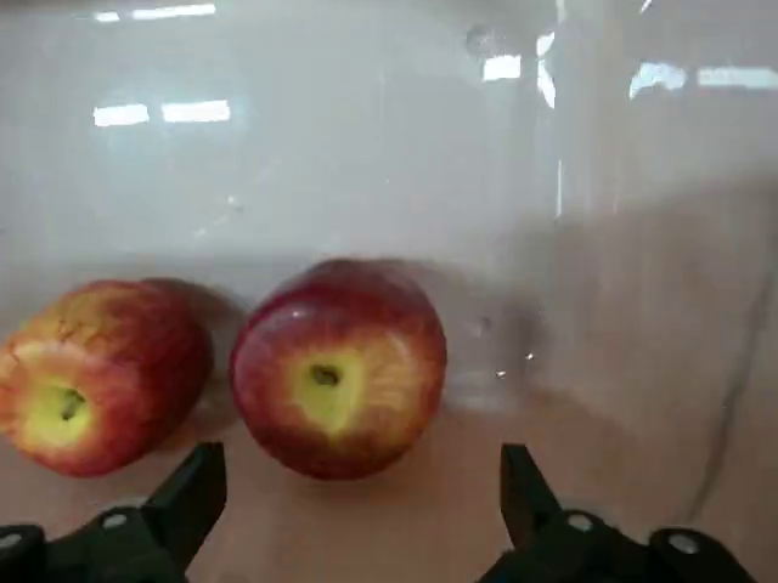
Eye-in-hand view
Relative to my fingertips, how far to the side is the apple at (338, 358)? Left 0.007 m.
